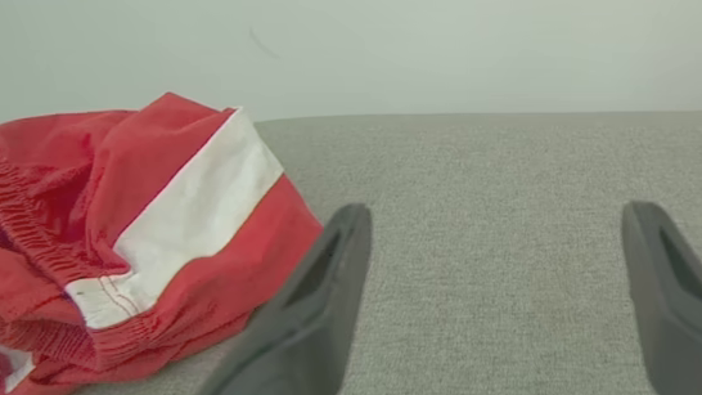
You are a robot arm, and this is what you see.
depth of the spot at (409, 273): 327 mm
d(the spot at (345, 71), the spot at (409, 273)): 423 mm
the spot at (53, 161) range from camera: 332 mm
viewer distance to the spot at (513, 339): 274 mm
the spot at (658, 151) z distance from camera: 391 mm
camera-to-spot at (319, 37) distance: 697 mm
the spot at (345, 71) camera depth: 708 mm
